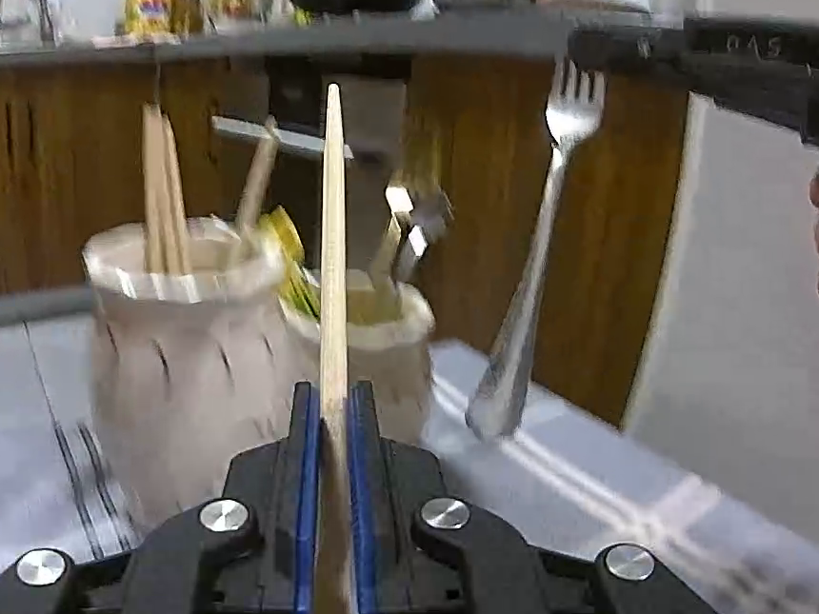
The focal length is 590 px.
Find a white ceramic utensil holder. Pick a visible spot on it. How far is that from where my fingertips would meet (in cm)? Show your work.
Where the fingertips would meet: pixel (328, 414), depth ≈ 13.1 cm
White ceramic utensil holder: pixel (194, 365), depth ≈ 21.7 cm
Ahead = object depth - fingertip depth = 21.7 - 13.1 = 8.6 cm
Right of the fingertips ≈ -5.1 cm
Down from the fingertips ≈ 0.5 cm
Straight-line distance = √(ahead² + right² + down²) = √(8.6² + (-5.1)² + 0.5²) = 10.0 cm
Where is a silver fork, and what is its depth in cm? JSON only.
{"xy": [575, 107], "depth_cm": 22.0}
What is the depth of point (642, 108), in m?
0.474
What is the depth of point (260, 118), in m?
1.099
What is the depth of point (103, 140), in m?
1.554
